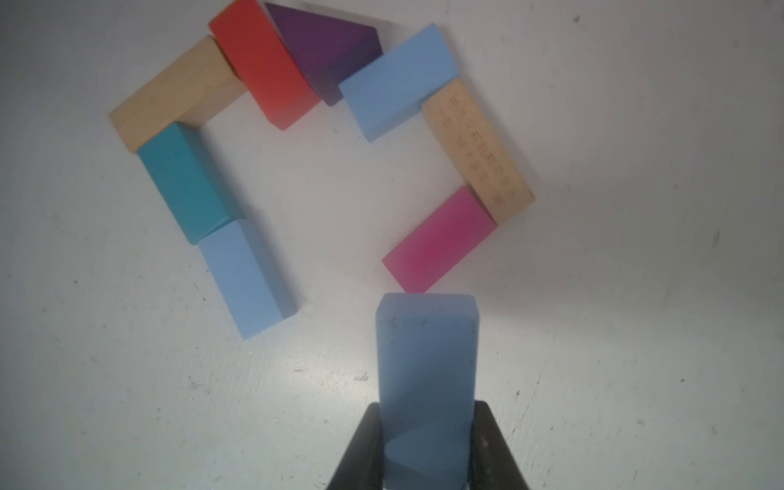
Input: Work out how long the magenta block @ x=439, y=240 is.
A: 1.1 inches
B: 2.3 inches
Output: B
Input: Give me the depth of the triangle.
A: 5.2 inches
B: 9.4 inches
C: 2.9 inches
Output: A
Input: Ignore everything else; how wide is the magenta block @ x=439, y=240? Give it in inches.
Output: 1.1 inches
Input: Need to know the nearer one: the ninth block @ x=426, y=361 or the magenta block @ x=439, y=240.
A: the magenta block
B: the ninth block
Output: B
